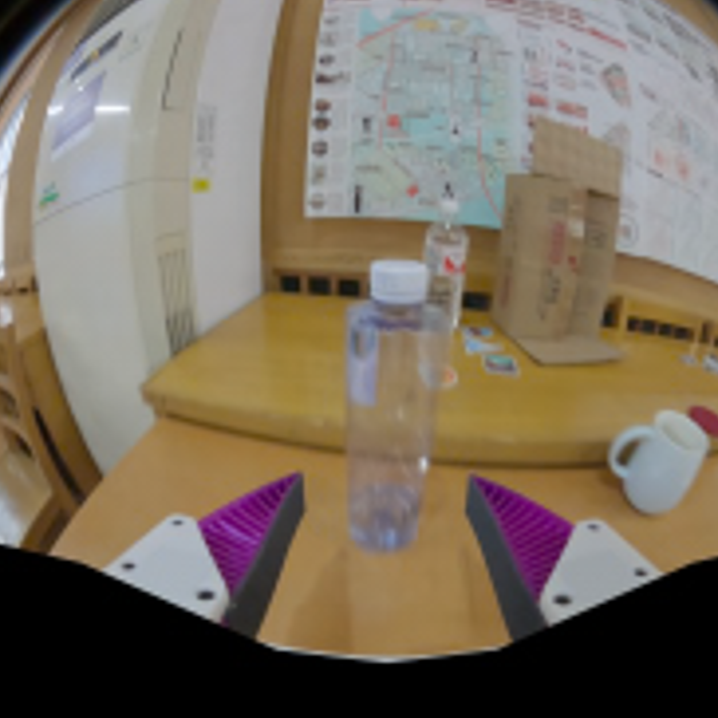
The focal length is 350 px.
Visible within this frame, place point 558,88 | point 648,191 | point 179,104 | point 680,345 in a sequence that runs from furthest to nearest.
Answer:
1. point 680,345
2. point 648,191
3. point 558,88
4. point 179,104

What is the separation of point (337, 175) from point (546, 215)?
465 mm

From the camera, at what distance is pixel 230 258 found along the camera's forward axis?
63.9cm

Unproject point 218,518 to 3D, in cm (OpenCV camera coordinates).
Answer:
(-5.2, 5.8, 10.9)

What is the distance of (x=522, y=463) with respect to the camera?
348 millimetres

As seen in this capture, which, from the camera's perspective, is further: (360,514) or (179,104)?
(179,104)

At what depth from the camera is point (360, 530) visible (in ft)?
0.86

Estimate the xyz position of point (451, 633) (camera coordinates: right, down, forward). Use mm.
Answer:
(63, 207, 188)

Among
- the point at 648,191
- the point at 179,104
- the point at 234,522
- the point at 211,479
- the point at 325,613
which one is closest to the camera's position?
the point at 234,522

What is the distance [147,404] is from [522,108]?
0.92 meters

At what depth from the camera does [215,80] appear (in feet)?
1.35

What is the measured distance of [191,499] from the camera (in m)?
0.30

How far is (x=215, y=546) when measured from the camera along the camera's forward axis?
0.306 feet

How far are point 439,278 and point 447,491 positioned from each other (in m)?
0.34

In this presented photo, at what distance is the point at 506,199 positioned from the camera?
54.5 centimetres

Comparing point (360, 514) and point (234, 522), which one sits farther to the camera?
point (360, 514)

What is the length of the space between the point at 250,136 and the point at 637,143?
918 mm

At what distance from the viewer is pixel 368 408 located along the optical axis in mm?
208

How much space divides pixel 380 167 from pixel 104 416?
837 mm

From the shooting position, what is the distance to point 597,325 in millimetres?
576

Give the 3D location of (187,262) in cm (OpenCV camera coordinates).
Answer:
(-29.2, -15.9, 51.3)

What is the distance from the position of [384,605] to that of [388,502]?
88 millimetres
